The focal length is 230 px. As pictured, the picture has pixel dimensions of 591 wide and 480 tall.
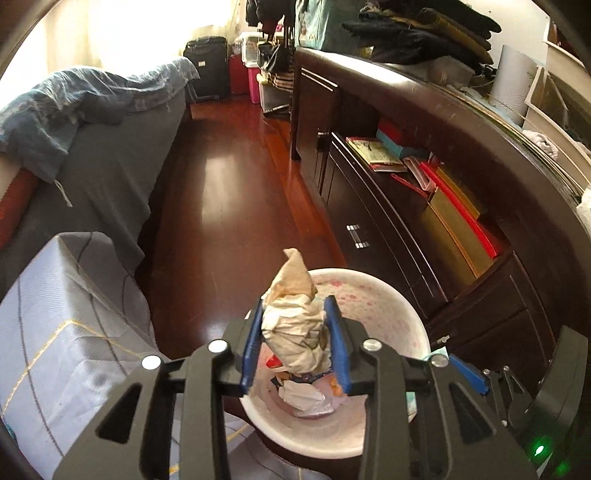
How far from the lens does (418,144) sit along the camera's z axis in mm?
555

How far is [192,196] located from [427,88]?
101.7cm

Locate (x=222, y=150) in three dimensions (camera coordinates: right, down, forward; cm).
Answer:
(-45.3, -58.0, 126.0)

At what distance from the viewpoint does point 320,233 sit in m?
0.90

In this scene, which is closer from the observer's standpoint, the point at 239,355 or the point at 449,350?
the point at 239,355

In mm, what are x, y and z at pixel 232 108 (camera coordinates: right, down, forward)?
(-580, -1250, 1751)

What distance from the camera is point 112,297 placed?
32.3 centimetres

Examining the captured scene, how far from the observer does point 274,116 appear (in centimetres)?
159.3

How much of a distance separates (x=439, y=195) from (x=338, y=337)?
1.686ft

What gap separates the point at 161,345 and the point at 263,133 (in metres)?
1.39

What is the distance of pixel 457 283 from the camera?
0.35 metres

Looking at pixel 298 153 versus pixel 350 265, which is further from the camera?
pixel 298 153

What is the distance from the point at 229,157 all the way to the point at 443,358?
4.414 feet

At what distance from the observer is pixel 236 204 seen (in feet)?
3.19

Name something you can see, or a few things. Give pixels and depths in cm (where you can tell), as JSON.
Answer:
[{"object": "floor", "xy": [229, 177], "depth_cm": 109.1}, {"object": "dark cabinet", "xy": [492, 314]}, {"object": "bed", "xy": [74, 314]}, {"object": "crumpled tissue", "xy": [296, 325], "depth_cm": 9.7}]

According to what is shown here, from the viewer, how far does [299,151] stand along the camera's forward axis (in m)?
1.07

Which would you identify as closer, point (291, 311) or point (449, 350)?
point (291, 311)

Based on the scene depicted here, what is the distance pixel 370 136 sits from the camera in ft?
2.20
